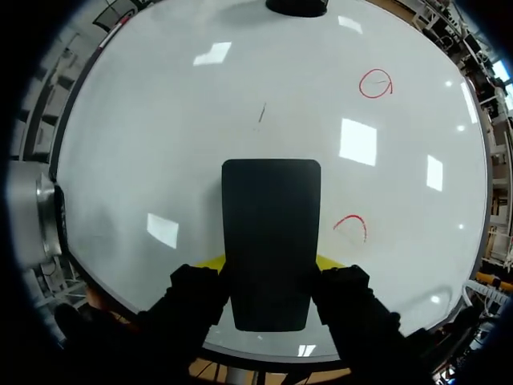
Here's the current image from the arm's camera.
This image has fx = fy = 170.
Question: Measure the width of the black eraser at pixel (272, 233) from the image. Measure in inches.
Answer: 1.9 inches.

